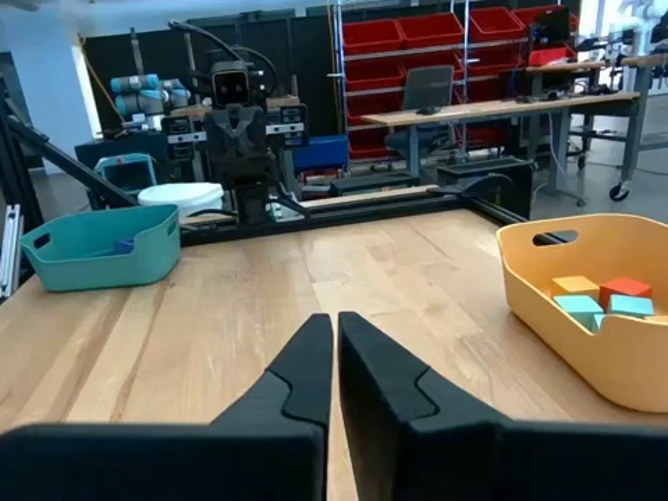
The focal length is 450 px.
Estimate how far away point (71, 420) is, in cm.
37.1
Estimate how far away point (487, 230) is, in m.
0.668
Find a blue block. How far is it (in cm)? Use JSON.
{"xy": [622, 301], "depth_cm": 38.4}
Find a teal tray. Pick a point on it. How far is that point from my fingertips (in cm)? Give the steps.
Where the fingertips would meet: pixel (332, 330), depth ≈ 10.9 cm
Teal tray: pixel (121, 237), depth ≈ 70.4 cm
Ahead = object depth - fingertip depth = 70.4 - 10.9 = 59.5 cm
Right of the fingertips ≈ -27.0 cm
Down from the fingertips ≈ -4.4 cm
Straight-line distance = √(ahead² + right² + down²) = √(59.5² + (-27.0)² + (-4.4)²) = 65.5 cm
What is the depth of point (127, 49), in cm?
357.3
